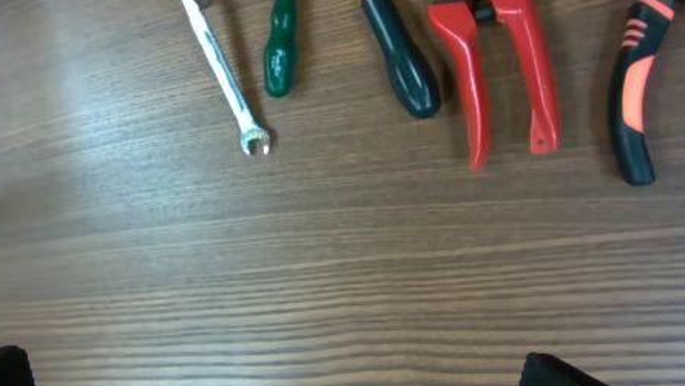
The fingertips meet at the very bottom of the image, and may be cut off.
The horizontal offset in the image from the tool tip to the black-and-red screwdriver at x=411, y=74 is 7.4 cm right.
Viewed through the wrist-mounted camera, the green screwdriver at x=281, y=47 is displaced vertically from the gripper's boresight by 2.5 cm up.
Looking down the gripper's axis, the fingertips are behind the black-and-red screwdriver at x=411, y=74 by 20.7 cm.
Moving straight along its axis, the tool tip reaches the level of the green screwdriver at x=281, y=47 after 23.7 cm.
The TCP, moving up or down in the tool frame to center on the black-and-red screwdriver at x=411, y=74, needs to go 1.5 cm up.
